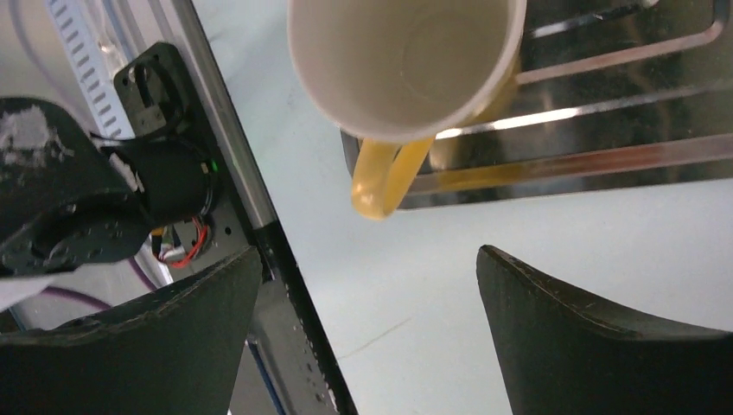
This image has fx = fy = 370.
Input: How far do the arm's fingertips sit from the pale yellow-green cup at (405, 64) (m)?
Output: Approx. 0.127 meters.
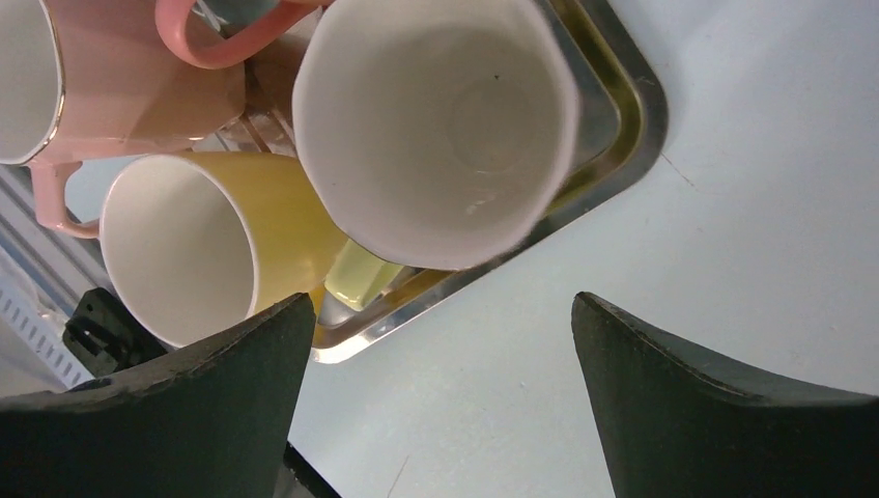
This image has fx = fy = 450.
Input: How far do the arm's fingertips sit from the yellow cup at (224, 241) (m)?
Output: Approx. 0.135 meters.
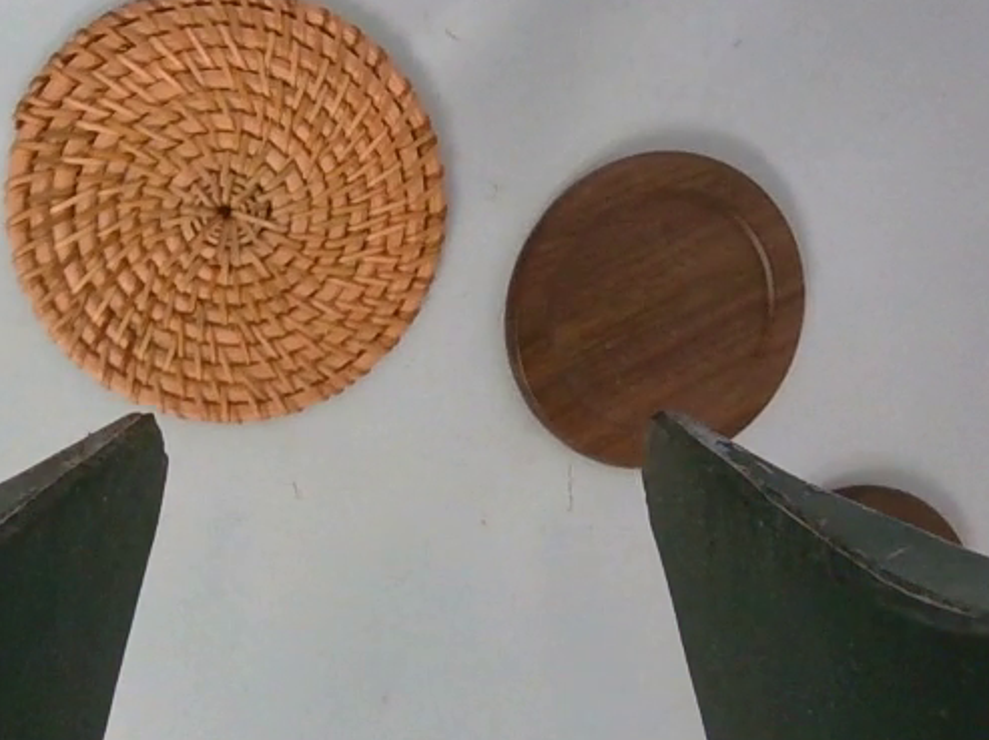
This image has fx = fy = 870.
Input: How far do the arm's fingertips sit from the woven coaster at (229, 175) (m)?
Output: Approx. 0.093 meters.
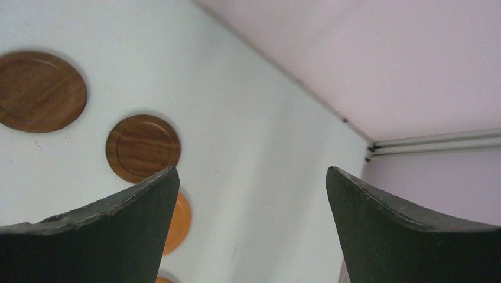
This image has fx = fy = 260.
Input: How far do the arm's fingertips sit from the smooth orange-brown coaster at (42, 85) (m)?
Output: Approx. 0.267 meters.
